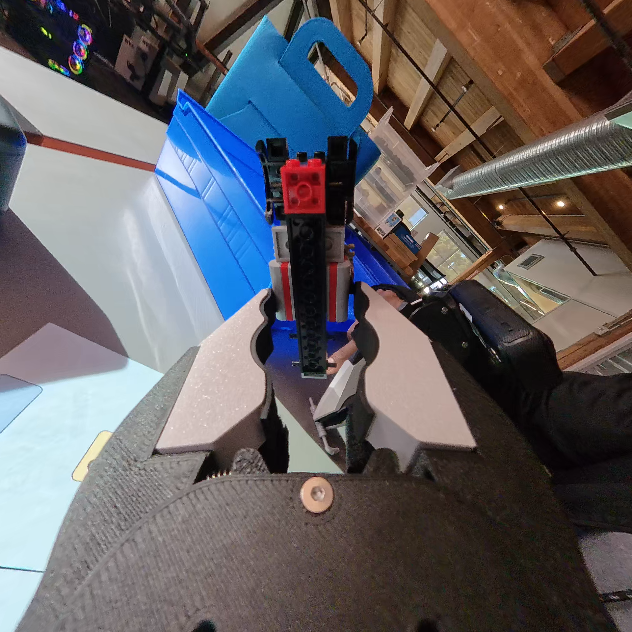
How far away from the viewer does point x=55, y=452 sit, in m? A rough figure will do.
0.1 meters

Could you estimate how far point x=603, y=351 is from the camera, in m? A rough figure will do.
3.5 meters

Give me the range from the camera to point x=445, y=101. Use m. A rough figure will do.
4.0 meters

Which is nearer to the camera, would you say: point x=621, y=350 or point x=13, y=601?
point x=13, y=601

